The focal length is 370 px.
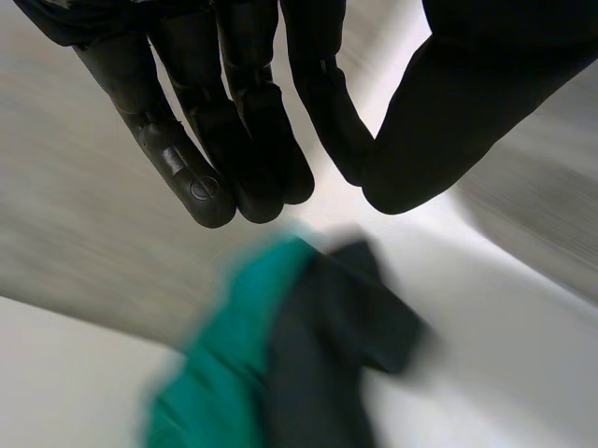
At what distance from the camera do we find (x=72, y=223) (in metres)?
0.510

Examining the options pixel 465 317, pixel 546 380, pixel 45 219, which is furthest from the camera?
pixel 45 219

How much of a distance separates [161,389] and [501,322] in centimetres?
31.4

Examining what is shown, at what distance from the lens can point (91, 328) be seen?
0.535 m

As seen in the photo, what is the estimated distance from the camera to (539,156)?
0.271 m

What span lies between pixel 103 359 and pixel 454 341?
46.8cm

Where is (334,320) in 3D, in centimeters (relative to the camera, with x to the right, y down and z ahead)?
(2.9, 7.6, 29.8)

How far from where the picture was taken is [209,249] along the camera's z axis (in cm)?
59.0

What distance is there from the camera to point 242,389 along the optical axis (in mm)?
318

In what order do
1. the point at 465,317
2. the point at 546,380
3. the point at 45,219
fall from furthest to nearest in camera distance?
1. the point at 45,219
2. the point at 465,317
3. the point at 546,380

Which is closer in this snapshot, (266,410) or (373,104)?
(266,410)

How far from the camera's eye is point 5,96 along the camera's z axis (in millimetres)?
447

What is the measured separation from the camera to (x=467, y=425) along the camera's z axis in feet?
0.756

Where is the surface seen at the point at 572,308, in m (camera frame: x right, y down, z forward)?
(0.159, 0.048, 0.212)

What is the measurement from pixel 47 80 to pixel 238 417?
1.513 ft

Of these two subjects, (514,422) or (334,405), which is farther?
(334,405)

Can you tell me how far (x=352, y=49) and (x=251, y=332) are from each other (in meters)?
0.477

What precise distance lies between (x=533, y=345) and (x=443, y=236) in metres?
0.114

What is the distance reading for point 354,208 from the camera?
446mm

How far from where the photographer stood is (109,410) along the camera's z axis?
45.4cm

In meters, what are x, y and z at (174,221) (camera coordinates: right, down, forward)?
(-0.192, -0.008, 0.559)

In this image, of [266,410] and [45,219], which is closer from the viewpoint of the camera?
[266,410]

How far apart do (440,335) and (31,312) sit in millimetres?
533
